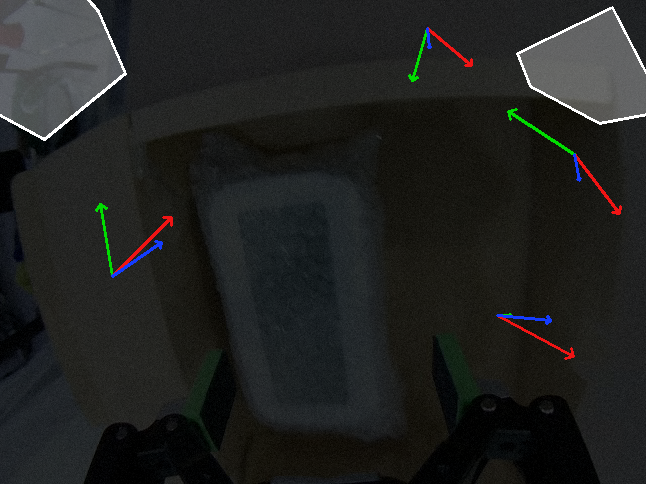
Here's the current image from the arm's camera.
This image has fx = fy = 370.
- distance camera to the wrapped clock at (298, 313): 17cm
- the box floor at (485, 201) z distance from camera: 19cm
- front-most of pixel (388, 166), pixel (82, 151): Pixel (82, 151)
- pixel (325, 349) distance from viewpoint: 17cm
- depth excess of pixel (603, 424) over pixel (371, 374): 5cm
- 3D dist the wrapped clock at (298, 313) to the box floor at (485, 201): 12cm
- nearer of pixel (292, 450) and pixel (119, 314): Pixel (119, 314)
